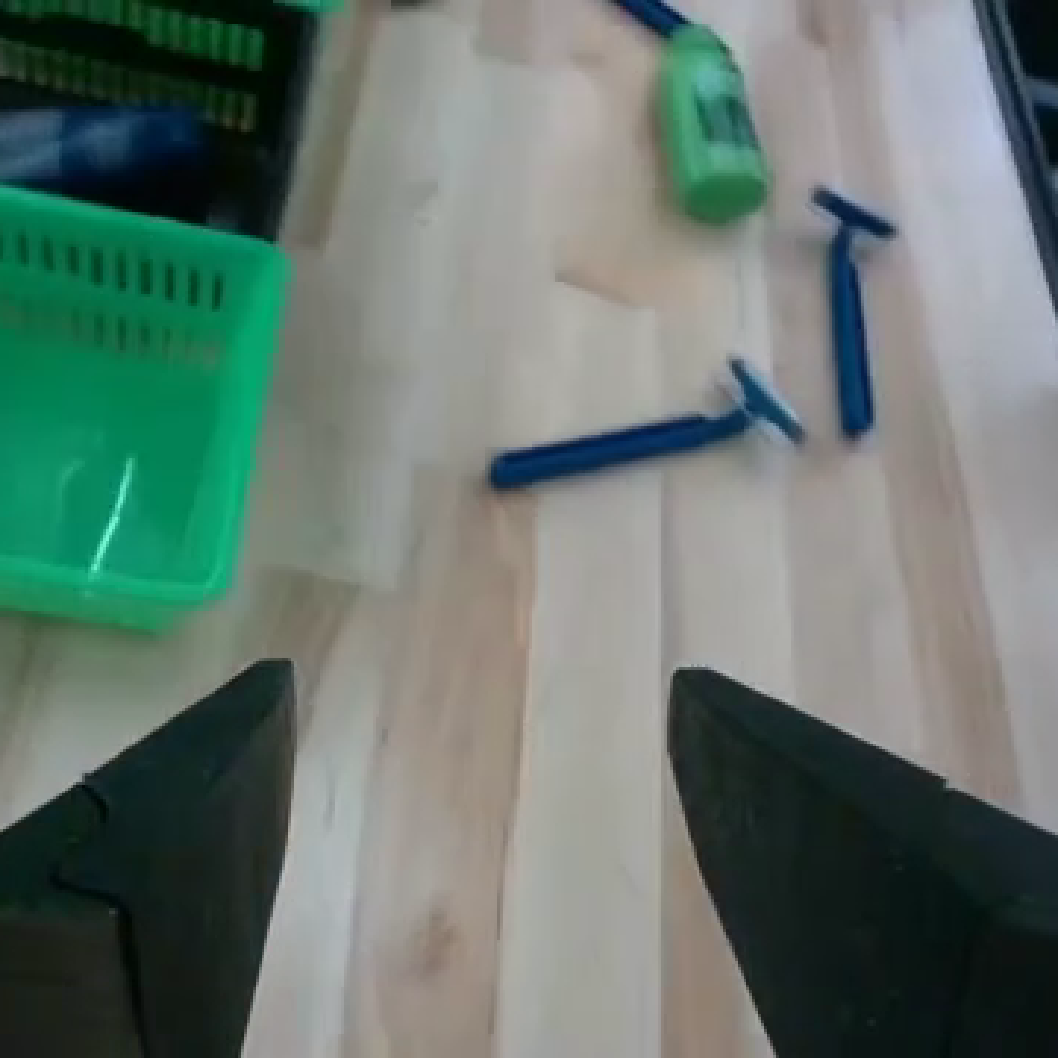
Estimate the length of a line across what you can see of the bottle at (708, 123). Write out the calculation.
Actual span ≈ 3.6 cm
Edges: (665, 136), (749, 112)
Apparent span = sqrt((749 - 665)^2 + (136 - 112)^2) = 87 px
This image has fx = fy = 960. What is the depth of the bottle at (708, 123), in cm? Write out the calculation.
Depth = focal length * actual span / apparent span = 960 * 3.6 / 87 = 39.7 cm
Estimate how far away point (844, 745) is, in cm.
8.3
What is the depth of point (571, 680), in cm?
29.2
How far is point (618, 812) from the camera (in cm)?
27.6
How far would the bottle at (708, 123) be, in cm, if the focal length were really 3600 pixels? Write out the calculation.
Depth = focal length * actual span / apparent span = 3600 * 3.6 / 87 = 149.0 cm
